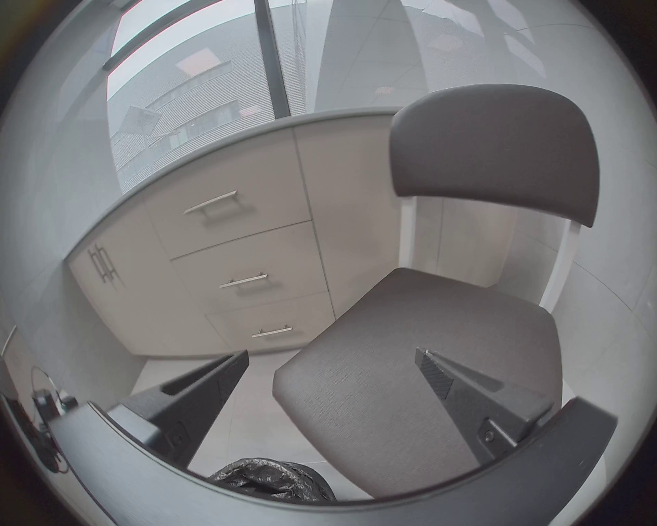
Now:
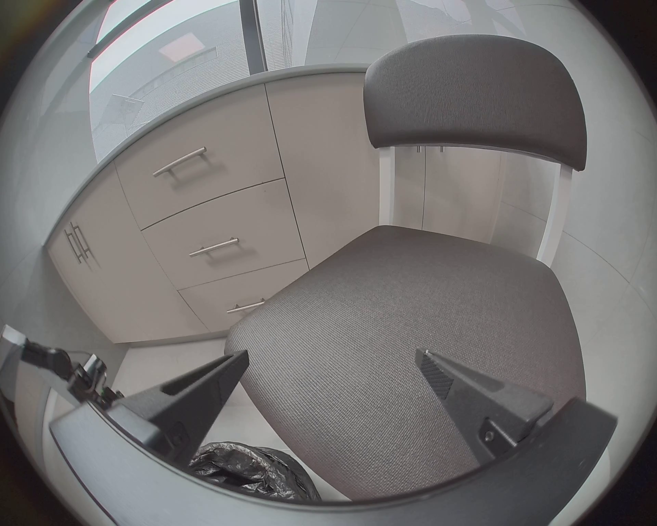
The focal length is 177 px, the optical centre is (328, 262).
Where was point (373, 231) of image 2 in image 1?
[394, 275]
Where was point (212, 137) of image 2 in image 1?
[242, 180]
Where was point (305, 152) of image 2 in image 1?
[332, 197]
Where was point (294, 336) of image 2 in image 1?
[335, 384]
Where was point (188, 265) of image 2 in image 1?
[217, 294]
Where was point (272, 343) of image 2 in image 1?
[317, 390]
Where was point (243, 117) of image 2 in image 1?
[273, 162]
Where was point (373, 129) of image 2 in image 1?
[398, 182]
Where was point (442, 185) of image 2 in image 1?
[459, 221]
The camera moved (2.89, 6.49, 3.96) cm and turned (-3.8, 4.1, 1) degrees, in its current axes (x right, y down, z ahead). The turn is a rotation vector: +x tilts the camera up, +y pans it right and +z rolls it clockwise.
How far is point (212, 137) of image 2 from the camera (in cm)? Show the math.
Same point in image 1: (242, 180)
Lens distortion: too large to triangulate
Depth by eye ≈ 29.3 cm
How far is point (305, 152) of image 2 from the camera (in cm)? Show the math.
Same point in image 1: (332, 197)
Lens distortion: too large to triangulate
Depth by eye ≈ 35.9 cm
